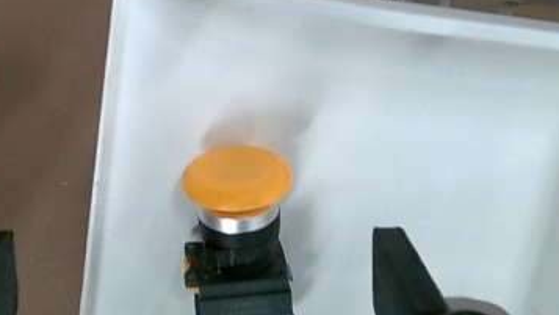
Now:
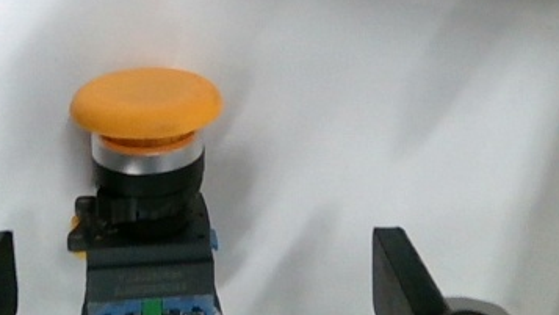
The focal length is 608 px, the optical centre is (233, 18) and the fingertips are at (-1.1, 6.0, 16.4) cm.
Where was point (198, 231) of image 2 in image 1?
[277, 269]
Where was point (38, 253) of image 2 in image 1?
[157, 284]
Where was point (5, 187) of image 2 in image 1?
[133, 238]
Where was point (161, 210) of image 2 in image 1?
[252, 257]
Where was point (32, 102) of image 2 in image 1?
[150, 174]
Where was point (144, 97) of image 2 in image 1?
[235, 176]
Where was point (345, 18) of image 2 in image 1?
[382, 98]
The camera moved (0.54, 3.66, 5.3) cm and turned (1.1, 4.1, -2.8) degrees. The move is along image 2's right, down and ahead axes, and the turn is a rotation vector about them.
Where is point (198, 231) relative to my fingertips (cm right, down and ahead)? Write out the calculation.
Match in image 1: (277, 269)
Lens distortion: small
Corrected for the turn = (277, 269) rotated by (-1.1, -4.1, 2.8) degrees = (221, 283)
Parallax in y = 283 − 231 = 52 px
Pixels from centre = 283 − 18 = 265 px
Depth = (focal length × move down − pixels from centre × move ahead) / parallax = (608 × 3.66 − 265 × 5.3) / 52 = (2225.28 − 1404.5) / 52 = 820.78 / 52 = 15.8 cm
Right of the camera = (x − centre x) × depth / focal length = (198 − 233) × 15.8 / 608 = -0.9 cm
Down from the camera = (y − centre y) × depth / focal length = (231 − 18) × 15.8 / 608 = 5.5 cm
From the fingertips = (right, down, depth) − fingertips = (-0.9, 5.5, 15.8) − (-1.1, 6.0, 16.4) = (0.2, -0.5, -0.6) cm
If I closed now, would that point be between the fingertips? yes
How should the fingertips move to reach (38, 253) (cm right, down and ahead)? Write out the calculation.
Match in image 1: (157, 284)
Lens distortion: small
Corrected for the turn = (157, 284) rotated by (-1.1, -4.1, 2.8) degrees = (98, 296)
Parallax in x = 98 − 38 = 60 px
Pixels from centre = 98 − 233 = -135 px
Depth = (focal length × move right − pixels from centre × move ahead) / parallax = (608 × 0.54 − (-135) × 5.3) / 60 = (328.32 − (-715.5)) / 60 = 1043.82 / 60 = 17.4 cm
Right of the camera = (x − centre x) × depth / focal length = (38 − 233) × 17.4 / 608 = -5.6 cm
Down from the camera = (y − centre y) × depth / focal length = (253 − 18) × 17.4 / 608 = 6.7 cm
From the fingertips = (right, down, depth) − fingertips = (-5.6, 6.7, 17.4) − (-1.1, 6.0, 16.4) = (-4.5, 0.7, 1.0) cm
If I closed now, would that point be between the fingertips? maybe
